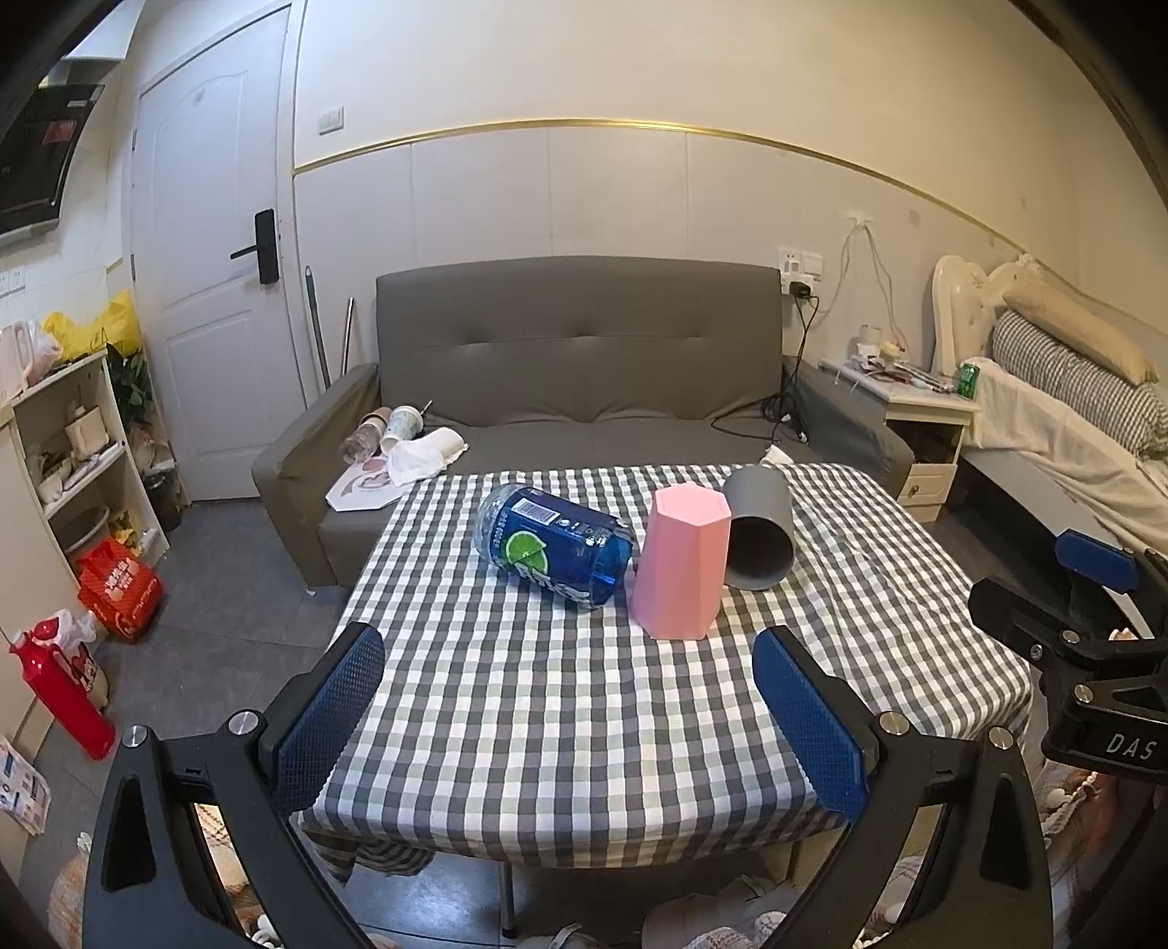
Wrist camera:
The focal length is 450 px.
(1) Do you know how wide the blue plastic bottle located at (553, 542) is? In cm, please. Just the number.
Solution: 6.6
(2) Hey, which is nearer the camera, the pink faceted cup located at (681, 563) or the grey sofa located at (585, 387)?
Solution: pink faceted cup
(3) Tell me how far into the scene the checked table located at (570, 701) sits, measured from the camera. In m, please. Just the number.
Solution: 0.260
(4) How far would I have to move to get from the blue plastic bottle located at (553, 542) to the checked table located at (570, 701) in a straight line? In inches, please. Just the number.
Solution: 4.3
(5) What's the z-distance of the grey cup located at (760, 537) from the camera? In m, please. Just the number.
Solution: 0.374
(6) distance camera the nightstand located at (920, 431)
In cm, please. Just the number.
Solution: 119.0
